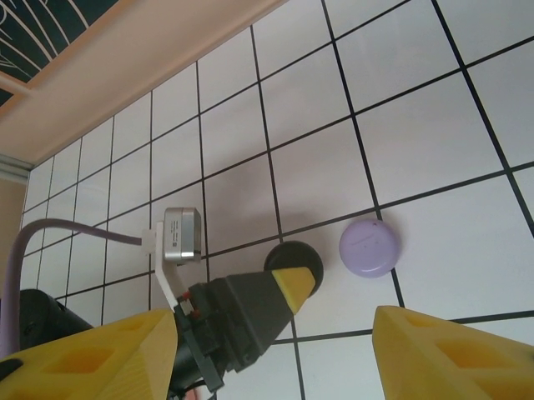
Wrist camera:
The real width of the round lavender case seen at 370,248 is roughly 1.9 inches.
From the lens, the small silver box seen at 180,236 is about 9.6 inches away.
